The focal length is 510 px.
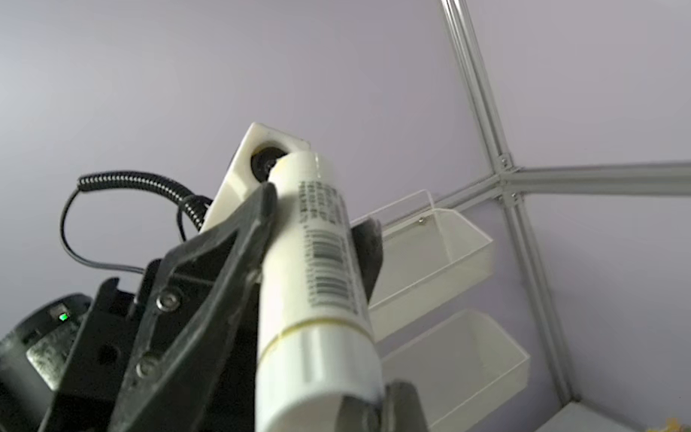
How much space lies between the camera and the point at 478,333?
2.890 feet

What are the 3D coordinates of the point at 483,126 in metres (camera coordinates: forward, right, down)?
(0.911, 0.257, -0.158)

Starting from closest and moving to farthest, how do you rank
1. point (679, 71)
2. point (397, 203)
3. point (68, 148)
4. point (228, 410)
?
1. point (228, 410)
2. point (679, 71)
3. point (68, 148)
4. point (397, 203)

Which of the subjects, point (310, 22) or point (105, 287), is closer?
point (105, 287)

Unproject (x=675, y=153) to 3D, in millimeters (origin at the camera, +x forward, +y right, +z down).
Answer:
(614, 418, -75)

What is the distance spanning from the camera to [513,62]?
2.672 ft

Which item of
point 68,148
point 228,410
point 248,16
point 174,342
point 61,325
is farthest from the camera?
point 248,16

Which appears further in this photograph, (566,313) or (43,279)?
(566,313)

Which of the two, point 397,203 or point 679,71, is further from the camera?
point 397,203

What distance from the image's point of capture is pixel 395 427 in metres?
0.086

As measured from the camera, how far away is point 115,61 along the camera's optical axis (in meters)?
0.706

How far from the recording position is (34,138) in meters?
0.681

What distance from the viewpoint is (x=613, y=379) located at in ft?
2.924

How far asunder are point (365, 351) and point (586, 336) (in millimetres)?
928

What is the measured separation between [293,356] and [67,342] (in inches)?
7.52

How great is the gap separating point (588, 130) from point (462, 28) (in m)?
0.290

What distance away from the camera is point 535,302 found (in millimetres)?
971

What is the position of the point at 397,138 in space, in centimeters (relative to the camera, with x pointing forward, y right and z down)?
(86.5, 9.1, -12.9)

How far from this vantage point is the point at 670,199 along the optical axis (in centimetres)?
65.1

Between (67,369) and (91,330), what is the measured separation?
0.042ft

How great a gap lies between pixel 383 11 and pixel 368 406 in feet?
2.739

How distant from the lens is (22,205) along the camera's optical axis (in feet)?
2.239

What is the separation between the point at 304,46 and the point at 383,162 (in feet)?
0.732
